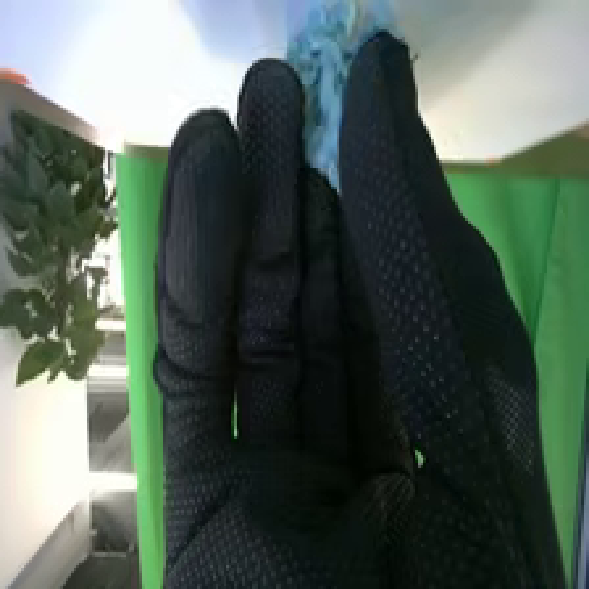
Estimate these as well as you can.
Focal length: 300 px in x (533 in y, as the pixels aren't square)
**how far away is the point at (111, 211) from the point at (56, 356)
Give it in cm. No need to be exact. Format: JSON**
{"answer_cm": 81}

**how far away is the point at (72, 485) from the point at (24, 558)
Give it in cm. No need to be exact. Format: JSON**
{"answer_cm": 49}

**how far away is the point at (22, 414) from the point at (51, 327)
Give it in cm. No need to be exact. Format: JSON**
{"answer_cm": 41}

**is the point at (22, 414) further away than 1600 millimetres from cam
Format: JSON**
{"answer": true}

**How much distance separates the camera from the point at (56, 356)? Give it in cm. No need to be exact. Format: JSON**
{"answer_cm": 246}

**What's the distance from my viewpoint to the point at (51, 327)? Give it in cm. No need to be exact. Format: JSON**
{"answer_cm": 242}

